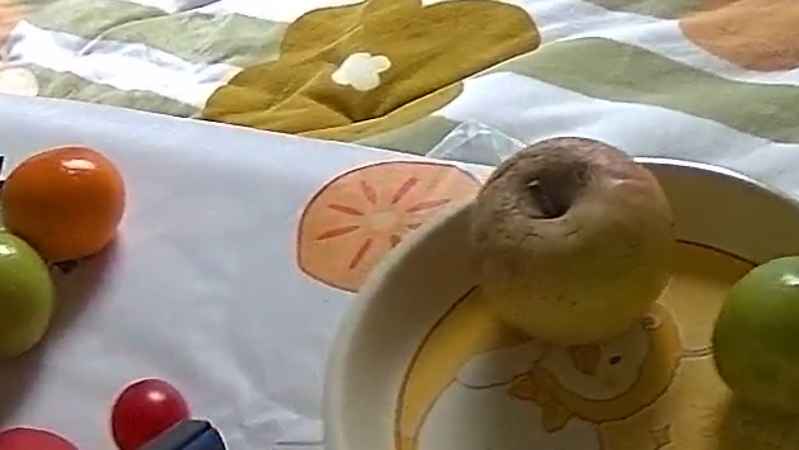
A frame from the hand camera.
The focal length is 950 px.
> If this photo were flipped top-to-bottom, on which side would the brownish apple appear, right or left? Return JSON.
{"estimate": "right"}
> If the brownish apple were exchanged with the orange at 66,198, would the brownish apple have to travel leftward in the camera's view? Return JSON.
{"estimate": "yes"}
